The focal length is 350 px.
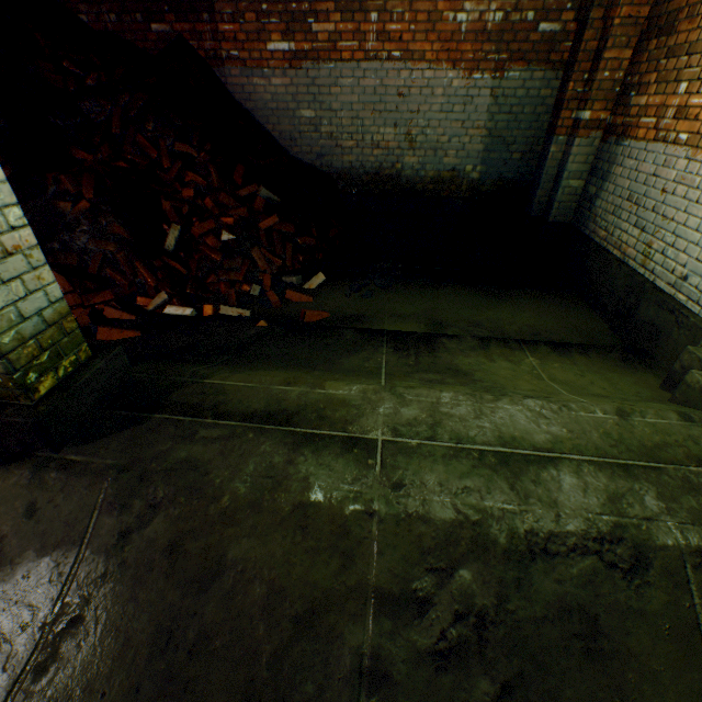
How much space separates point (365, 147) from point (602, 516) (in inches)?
212

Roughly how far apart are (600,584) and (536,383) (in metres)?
1.45

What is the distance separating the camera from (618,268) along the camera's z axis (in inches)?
144

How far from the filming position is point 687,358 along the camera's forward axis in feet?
7.95

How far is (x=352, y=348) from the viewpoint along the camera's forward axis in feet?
10.2

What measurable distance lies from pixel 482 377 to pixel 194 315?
9.86 feet

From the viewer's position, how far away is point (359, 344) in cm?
316

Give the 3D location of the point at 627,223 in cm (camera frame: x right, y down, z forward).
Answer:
(292, -135, 370)

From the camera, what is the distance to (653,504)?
158 centimetres

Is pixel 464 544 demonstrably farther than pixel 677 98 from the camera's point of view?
No

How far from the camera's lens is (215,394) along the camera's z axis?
2.12 m

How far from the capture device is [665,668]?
49.9 inches

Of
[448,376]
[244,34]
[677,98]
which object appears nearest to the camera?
[448,376]

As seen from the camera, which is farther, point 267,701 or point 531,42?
point 531,42

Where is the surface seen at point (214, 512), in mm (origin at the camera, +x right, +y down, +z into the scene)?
(-608, 721, 1563)

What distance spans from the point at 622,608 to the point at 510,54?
579 cm

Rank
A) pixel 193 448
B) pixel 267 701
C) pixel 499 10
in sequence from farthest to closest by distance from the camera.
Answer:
1. pixel 499 10
2. pixel 193 448
3. pixel 267 701

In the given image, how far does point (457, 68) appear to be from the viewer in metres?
4.62

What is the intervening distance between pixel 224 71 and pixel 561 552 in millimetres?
6451

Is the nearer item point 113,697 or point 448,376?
point 113,697

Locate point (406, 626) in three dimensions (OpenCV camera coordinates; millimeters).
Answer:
(214, 1065, 1355)

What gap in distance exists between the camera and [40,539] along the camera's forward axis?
1.55 meters

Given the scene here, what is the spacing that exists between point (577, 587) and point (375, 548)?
2.64 feet
